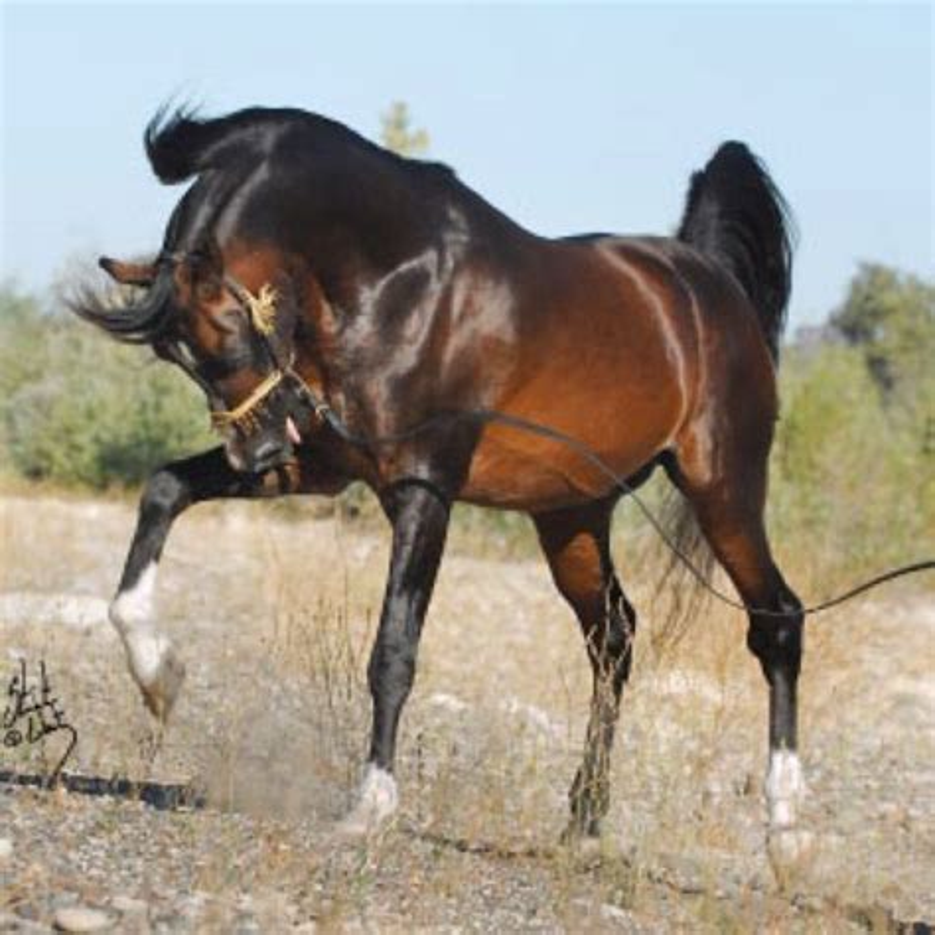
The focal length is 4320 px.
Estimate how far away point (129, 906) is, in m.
10.891
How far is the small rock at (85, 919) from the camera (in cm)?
1042.7
